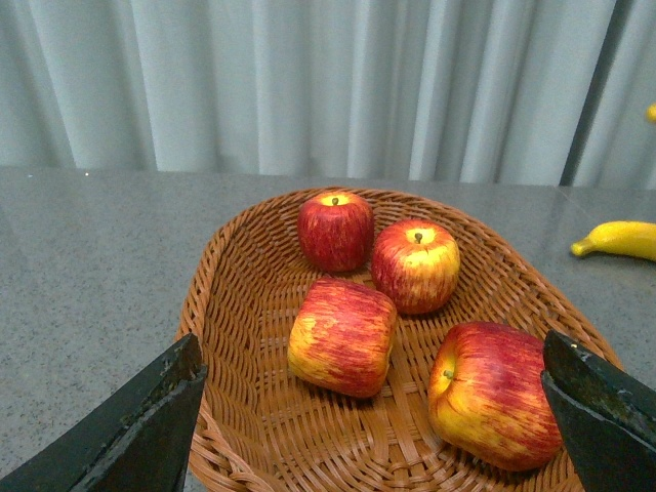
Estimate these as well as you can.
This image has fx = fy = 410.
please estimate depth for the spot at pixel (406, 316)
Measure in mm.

Approximately 329 millimeters

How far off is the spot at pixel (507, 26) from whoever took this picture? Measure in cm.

Approximately 54 centimeters

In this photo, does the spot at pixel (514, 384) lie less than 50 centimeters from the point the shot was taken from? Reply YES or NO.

YES

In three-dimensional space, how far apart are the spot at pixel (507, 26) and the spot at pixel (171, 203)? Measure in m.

Approximately 0.51 meters

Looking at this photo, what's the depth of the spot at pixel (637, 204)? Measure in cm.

Approximately 59 centimeters

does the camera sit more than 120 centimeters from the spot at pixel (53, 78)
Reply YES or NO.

NO

